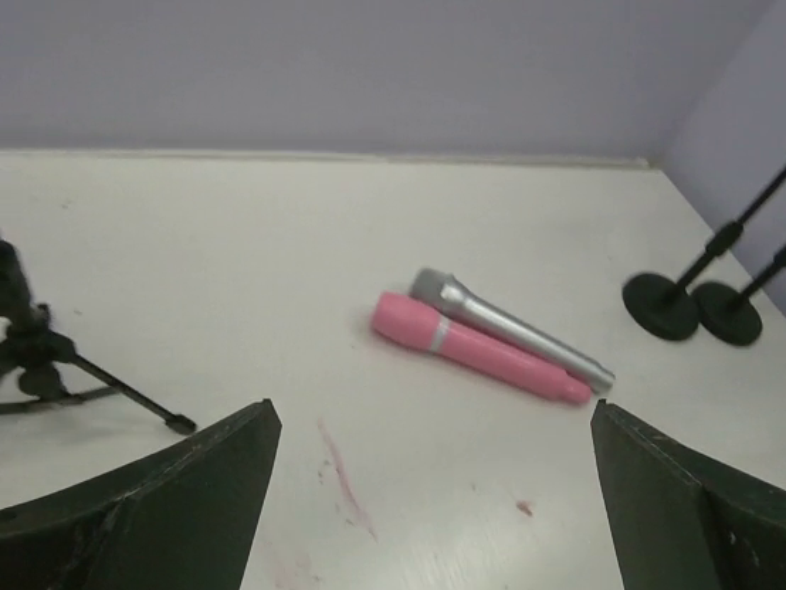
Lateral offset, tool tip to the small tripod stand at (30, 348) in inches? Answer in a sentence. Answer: It comes to 9.9 in left.
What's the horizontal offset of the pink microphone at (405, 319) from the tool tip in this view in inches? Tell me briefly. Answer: 1.7 in left.
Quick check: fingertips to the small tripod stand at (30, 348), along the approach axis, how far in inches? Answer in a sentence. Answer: I'd say 5.2 in.
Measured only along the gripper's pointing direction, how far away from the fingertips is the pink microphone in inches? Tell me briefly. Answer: About 10.8 in, forward only.
